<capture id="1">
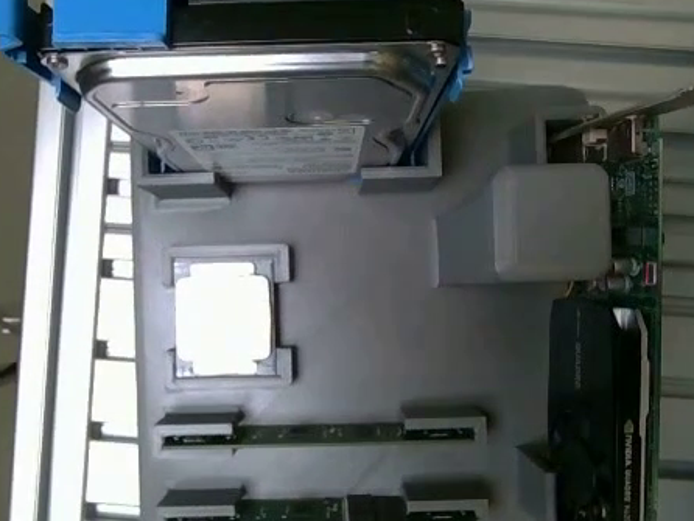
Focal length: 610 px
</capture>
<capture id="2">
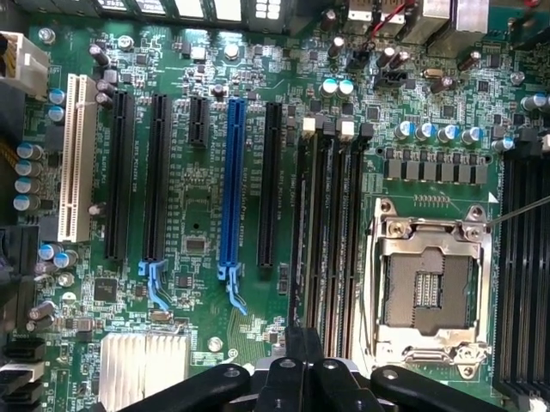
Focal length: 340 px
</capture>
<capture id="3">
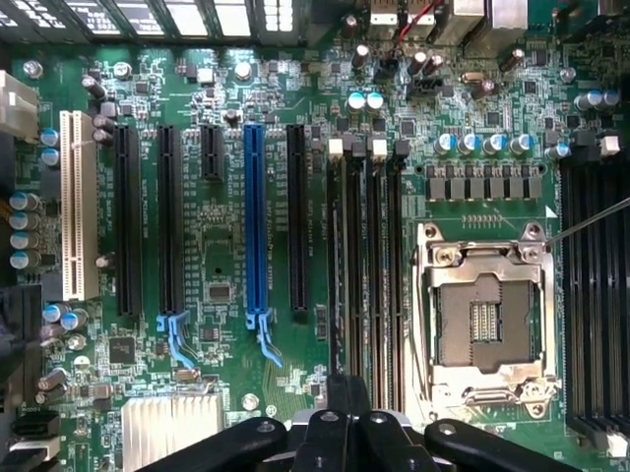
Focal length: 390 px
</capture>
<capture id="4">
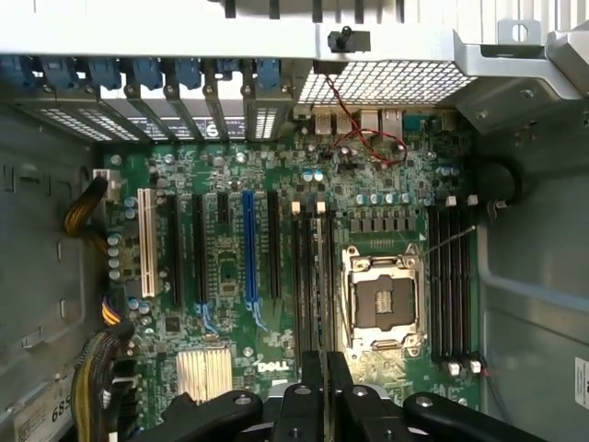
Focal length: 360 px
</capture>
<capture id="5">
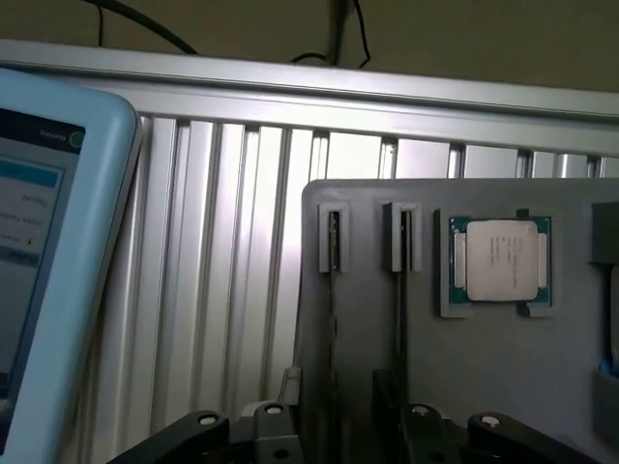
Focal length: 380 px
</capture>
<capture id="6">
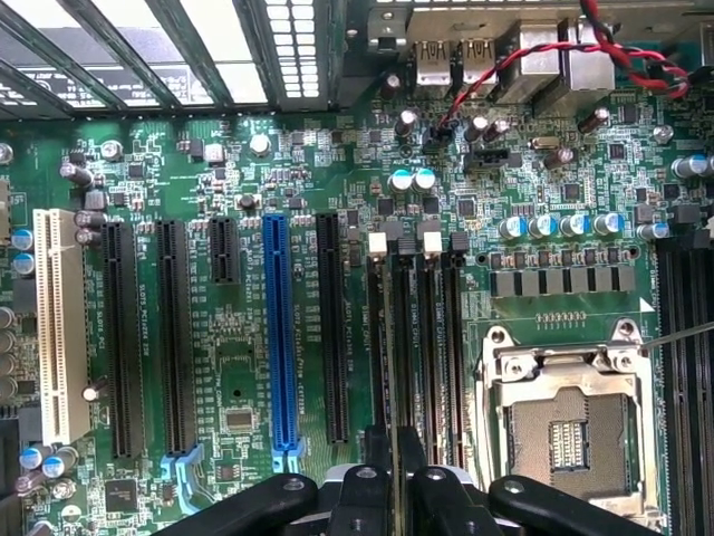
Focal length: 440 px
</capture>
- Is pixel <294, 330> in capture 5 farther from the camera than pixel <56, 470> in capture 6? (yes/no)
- Yes
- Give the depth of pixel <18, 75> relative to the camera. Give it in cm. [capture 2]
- ~16.1 centimeters
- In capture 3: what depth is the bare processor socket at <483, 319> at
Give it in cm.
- ~19.9 centimeters
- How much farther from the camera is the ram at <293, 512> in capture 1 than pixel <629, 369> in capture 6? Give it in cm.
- 9.1 centimeters
